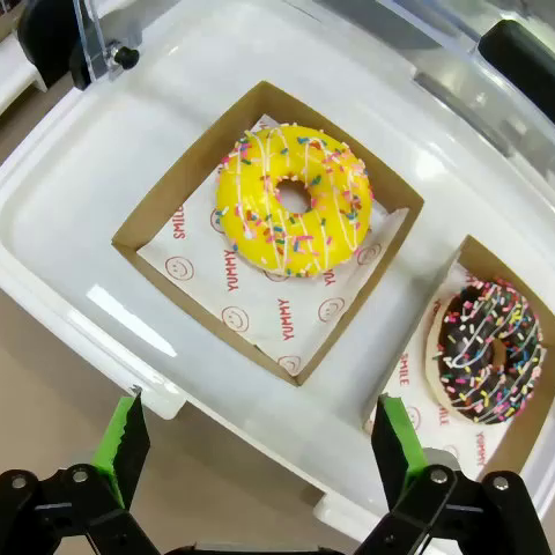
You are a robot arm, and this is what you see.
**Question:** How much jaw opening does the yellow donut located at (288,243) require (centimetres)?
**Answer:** About 9.0 centimetres.

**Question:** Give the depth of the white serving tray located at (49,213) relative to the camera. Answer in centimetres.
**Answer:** 24.1 centimetres from the camera.

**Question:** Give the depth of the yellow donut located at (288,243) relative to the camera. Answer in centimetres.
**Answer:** Looks like 22.8 centimetres.

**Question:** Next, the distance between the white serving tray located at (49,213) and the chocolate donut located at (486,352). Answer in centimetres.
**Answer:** It's about 28.3 centimetres.

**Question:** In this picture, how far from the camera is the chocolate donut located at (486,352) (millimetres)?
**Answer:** Close to 223 millimetres.

